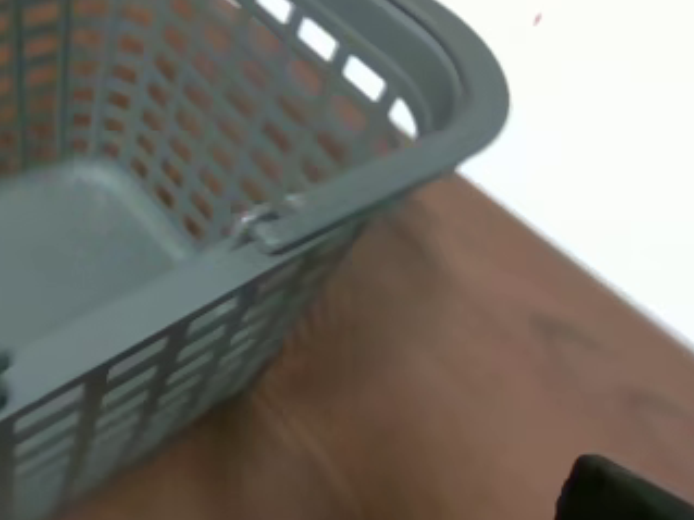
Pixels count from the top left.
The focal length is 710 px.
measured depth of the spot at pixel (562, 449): 55.7 cm
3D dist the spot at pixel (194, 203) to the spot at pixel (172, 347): 24.6 cm
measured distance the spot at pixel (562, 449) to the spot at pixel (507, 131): 28.3 cm
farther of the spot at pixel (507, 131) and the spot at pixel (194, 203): the spot at pixel (507, 131)
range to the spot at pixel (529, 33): 62.5 cm
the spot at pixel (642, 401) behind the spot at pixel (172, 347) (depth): 34.6 cm
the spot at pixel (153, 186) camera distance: 52.3 cm
